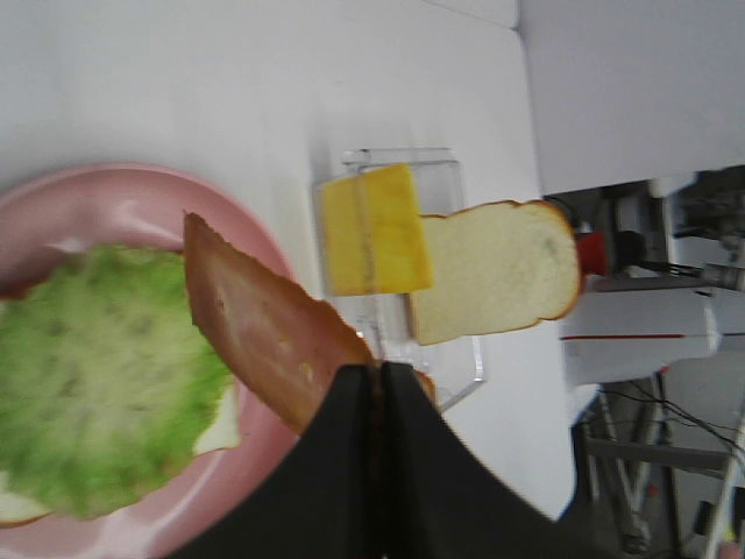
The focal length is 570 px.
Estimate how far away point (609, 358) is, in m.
1.900
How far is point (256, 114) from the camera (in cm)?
36.9
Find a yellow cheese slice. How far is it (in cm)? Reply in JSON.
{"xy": [374, 235], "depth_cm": 36.9}
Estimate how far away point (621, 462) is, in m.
3.079
